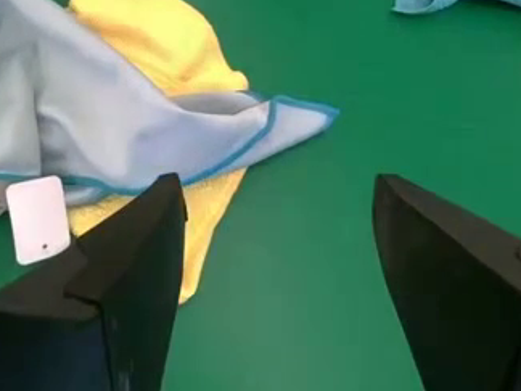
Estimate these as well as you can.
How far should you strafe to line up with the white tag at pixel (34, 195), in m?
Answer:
0.131 m left
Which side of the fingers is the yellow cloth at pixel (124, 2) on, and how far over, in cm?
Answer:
9.0 cm left
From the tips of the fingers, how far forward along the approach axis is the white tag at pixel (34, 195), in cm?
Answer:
approximately 19.1 cm
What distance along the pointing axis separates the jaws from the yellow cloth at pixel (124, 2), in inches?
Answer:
approximately 12.3 in
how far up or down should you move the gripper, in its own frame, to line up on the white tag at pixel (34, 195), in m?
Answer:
0.102 m down
